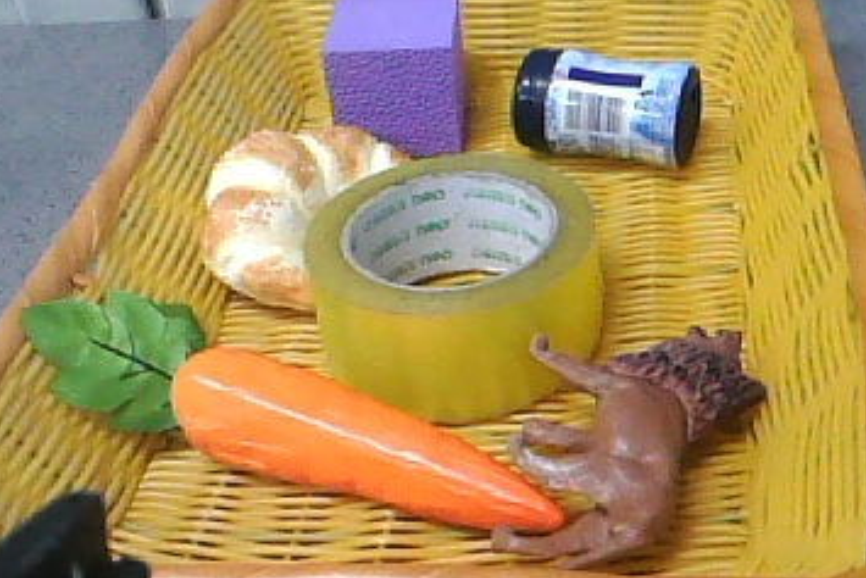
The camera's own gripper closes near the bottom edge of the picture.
Checking alignment with the tape: does the arm go left or right?
=> left
What side-to-side motion aligns the claw with the croissant?
=> left by 9.1 centimeters
Does the brown toy animal lie closer than 50 centimeters to the tips of the claw? Write 1 for yes and 0 for no.
=> 1
Where does the purple block sit, left or right, with respect to the gripper?
=> left
What forward distance along the gripper's axis separates the fingertips from the purple block?
=> roughly 43.8 centimeters
How far forward, along the gripper's axis, is the tape from the tips of the jaws?
=> roughly 37.1 centimeters
